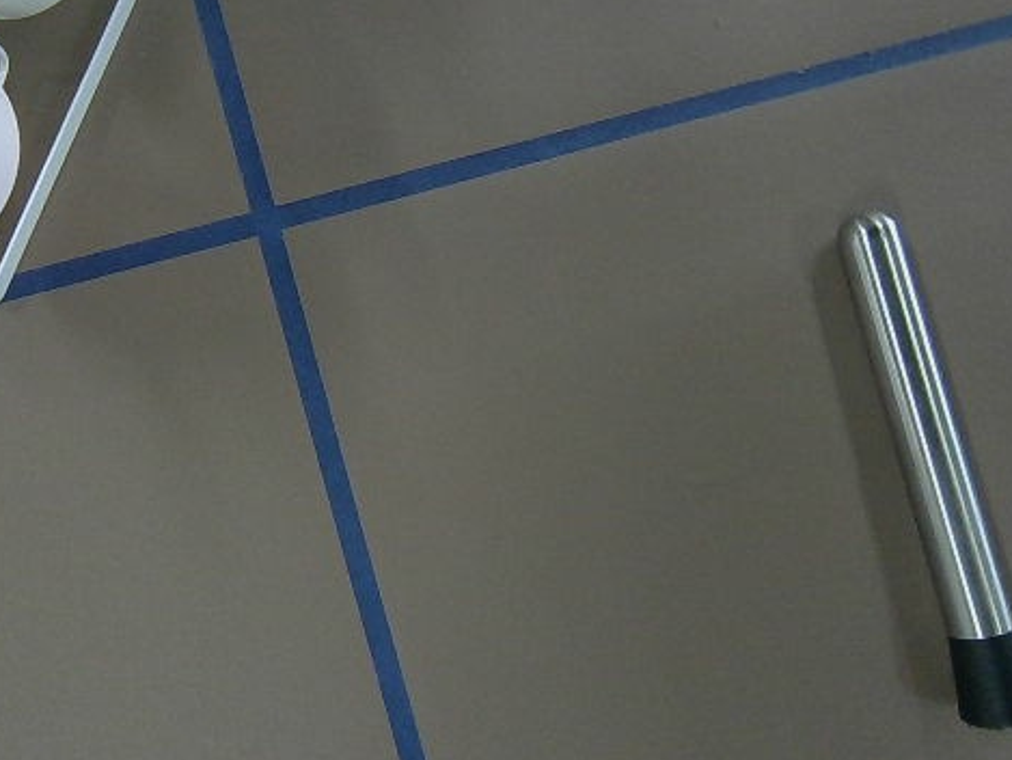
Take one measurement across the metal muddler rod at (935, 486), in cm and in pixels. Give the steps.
True size ≈ 20.7 cm
Edge pixels: (854, 220), (1008, 726)
Size in pixels = sqrt((1008 - 854)^2 + (726 - 220)^2) = 529 px
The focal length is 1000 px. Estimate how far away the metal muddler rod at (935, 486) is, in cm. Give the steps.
Distance from the camera = focal length * true size / size in pixels = 1000 * 20.7 / 529 = 39.1 cm
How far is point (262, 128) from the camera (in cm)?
41.1
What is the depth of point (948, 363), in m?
0.423
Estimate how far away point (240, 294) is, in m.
0.406
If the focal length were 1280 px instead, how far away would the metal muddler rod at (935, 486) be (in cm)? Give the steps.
Distance from the camera = focal length * true size / size in pixels = 1280 * 20.7 / 529 = 50.1 cm
